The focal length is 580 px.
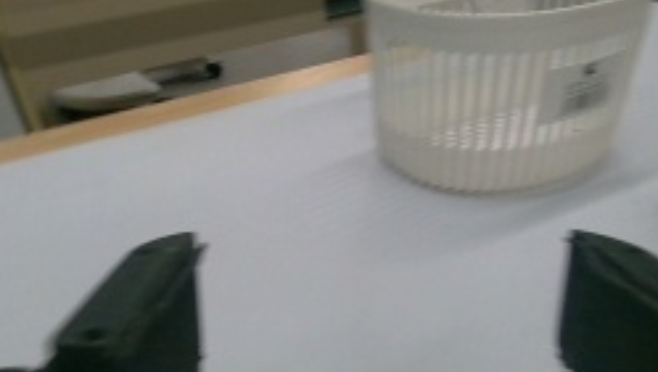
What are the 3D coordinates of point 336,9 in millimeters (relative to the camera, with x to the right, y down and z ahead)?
(21, -479, 1614)

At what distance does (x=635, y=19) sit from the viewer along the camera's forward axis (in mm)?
293

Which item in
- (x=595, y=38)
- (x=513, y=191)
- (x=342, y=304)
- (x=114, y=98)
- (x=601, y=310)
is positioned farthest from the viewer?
(x=114, y=98)

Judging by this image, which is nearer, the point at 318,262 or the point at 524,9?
the point at 318,262

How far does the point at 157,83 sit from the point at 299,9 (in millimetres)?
809

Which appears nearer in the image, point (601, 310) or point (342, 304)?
point (601, 310)

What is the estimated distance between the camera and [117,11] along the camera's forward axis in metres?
1.369

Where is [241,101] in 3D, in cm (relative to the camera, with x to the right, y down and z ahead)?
(-7.7, -7.4, 51.3)

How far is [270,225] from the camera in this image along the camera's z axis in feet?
1.035

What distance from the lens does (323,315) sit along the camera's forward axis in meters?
0.252

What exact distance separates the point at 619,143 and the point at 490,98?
0.434 ft

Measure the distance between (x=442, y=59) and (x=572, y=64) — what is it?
63 millimetres

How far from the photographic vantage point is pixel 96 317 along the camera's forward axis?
0.071 meters

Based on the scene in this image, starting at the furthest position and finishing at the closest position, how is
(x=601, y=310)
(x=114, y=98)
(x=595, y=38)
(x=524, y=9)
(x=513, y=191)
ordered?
(x=114, y=98) > (x=524, y=9) > (x=513, y=191) > (x=595, y=38) > (x=601, y=310)

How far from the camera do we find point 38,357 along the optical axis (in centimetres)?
24.0

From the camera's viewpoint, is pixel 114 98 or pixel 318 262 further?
pixel 114 98

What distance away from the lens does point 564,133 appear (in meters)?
0.307

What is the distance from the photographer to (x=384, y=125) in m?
0.342

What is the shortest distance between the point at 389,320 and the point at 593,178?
0.546 ft

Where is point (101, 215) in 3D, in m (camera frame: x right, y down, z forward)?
(-0.134, 0.017, 0.336)

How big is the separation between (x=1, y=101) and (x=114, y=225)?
3.874ft

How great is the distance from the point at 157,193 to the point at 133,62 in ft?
3.930

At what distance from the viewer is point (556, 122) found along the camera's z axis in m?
0.301
